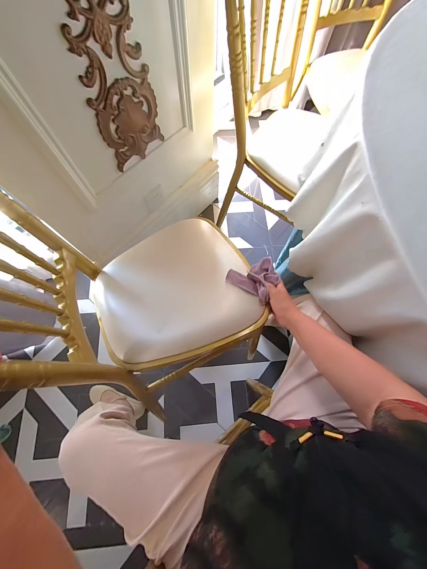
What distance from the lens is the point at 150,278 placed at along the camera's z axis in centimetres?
55.6

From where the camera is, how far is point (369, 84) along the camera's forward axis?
1.480ft

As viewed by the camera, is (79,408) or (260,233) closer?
(79,408)

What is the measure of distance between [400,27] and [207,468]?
107.3 centimetres

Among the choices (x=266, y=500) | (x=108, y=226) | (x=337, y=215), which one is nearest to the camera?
(x=266, y=500)

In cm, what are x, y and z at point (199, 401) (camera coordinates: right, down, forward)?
(-5.9, 48.9, 93.4)

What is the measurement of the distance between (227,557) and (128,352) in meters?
0.369

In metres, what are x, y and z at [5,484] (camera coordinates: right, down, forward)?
(-0.202, 0.194, 0.216)

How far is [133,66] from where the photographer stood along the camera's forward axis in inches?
20.59

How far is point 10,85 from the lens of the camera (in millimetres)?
386

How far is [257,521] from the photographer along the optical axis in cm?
21.5

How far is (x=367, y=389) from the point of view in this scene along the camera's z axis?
33.6 centimetres

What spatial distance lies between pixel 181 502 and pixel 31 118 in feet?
2.530

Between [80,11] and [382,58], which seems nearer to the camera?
[80,11]

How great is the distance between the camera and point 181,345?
545mm

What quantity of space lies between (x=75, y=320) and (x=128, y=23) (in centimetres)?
62.2

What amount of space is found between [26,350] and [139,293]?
2.597 ft

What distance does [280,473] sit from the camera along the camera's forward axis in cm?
23.6

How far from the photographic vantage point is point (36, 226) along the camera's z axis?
48.2cm

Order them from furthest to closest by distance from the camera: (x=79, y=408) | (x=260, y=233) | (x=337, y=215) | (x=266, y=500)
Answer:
(x=260, y=233)
(x=79, y=408)
(x=337, y=215)
(x=266, y=500)

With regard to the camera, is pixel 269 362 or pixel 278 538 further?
pixel 269 362

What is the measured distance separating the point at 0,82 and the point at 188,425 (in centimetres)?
108.8

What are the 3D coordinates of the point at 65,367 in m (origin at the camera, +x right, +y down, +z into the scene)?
(-0.219, 0.123, 0.332)
